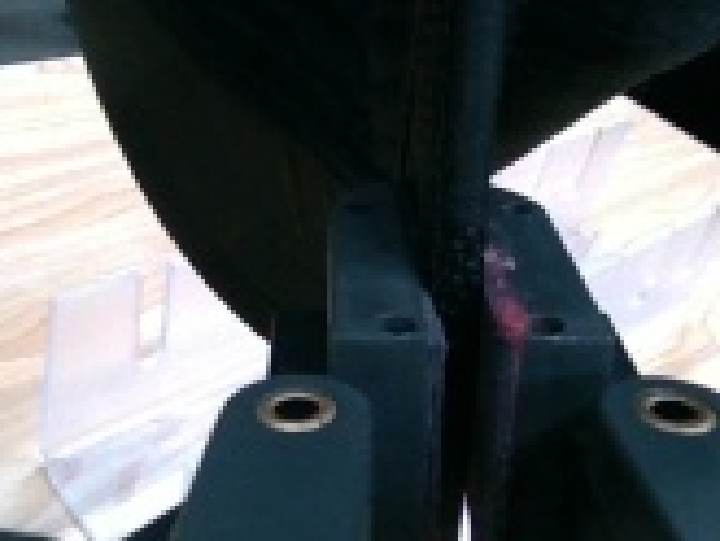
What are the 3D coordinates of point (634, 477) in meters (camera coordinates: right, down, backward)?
(0.019, 0.014, -0.067)

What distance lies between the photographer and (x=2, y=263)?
0.356 meters

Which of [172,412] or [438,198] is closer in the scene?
[438,198]

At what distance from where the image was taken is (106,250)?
14.86 inches

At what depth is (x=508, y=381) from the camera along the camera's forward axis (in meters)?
0.081

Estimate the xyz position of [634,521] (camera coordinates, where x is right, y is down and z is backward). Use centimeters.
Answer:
(1.9, 1.7, -6.6)

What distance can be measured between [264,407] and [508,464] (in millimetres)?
23

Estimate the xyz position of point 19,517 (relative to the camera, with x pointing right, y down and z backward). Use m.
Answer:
(-0.098, 0.071, -0.276)

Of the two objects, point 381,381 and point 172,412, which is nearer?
point 381,381

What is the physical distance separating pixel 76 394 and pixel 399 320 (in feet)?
0.718

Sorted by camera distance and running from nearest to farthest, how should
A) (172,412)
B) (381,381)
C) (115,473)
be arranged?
1. (381,381)
2. (115,473)
3. (172,412)

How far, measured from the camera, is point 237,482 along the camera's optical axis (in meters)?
0.064

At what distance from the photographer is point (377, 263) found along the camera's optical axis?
9.1cm

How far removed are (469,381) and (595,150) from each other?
363mm

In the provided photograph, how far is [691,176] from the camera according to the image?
56.5 cm

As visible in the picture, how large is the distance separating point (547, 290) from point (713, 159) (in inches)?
21.56

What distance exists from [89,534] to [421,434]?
0.221 meters

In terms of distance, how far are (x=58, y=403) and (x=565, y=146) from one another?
0.244m

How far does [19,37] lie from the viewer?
72.57 inches

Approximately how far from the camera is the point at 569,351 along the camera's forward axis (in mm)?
79

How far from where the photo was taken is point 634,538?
6.6 cm

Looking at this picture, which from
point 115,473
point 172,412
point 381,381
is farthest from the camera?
point 172,412
